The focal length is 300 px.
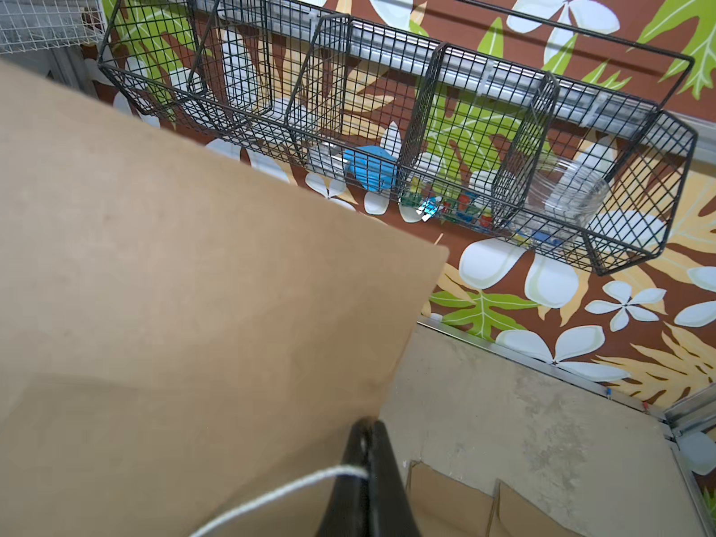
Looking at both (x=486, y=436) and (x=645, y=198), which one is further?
(x=486, y=436)

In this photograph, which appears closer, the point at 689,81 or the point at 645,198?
the point at 689,81

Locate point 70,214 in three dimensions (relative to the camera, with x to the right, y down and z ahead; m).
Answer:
(-0.058, -0.010, 0.062)

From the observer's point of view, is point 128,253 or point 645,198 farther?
point 645,198

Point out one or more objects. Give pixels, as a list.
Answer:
- white string (292,487)

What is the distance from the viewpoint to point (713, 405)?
18.95 inches

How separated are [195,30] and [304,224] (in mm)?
495

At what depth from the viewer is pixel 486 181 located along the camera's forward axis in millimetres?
424

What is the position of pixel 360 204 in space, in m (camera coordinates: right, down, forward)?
(0.005, -0.103, 0.518)

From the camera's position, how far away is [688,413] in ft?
1.69

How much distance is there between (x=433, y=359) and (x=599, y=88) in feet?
1.32

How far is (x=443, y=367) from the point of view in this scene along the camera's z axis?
513 millimetres

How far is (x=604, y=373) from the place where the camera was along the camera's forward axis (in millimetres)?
548

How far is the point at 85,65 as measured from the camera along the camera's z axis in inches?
21.10

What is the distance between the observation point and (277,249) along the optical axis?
0.07m

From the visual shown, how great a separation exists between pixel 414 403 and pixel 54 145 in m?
0.48

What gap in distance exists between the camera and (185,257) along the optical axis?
2.67 inches

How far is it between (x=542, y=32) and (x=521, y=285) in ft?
1.09
